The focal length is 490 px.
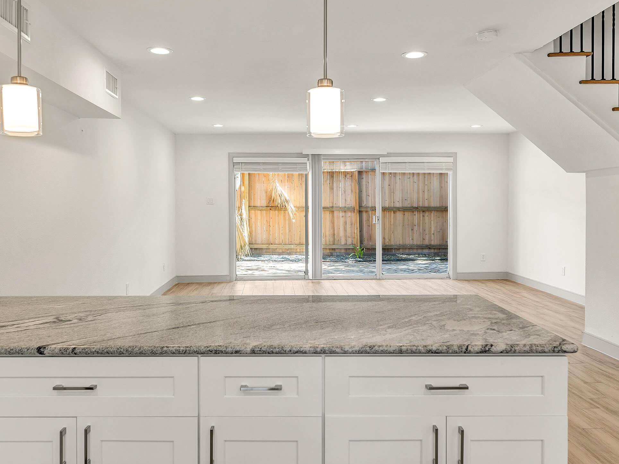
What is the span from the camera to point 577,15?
116 inches

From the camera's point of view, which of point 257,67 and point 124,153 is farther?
point 124,153

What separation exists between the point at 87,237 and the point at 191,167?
372 cm

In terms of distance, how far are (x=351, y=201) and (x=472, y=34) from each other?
4943 millimetres

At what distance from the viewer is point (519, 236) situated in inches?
305

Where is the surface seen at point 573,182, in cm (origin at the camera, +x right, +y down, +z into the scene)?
(328, -62, 619)

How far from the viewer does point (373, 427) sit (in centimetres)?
151

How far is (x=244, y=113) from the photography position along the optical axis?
239 inches

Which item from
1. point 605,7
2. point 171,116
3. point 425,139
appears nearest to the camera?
point 605,7

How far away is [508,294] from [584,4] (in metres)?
4.59

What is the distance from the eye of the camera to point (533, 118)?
4.14 metres

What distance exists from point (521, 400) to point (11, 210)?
3076mm

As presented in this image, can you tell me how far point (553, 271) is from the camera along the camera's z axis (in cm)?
671

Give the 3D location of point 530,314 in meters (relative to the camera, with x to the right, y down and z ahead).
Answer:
(2.46, 0.91, 5.52)

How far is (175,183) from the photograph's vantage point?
784 cm

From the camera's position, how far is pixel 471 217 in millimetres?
8099

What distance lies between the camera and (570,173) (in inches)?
232

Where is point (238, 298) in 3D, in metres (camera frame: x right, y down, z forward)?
(-0.32, 0.30, 2.22)

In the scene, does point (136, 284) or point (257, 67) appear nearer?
point (257, 67)

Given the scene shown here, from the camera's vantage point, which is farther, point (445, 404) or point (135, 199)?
point (135, 199)

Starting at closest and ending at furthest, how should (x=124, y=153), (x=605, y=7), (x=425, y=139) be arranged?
(x=605, y=7) → (x=124, y=153) → (x=425, y=139)

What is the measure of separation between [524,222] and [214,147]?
16.2 ft

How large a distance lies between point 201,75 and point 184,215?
3.86 metres
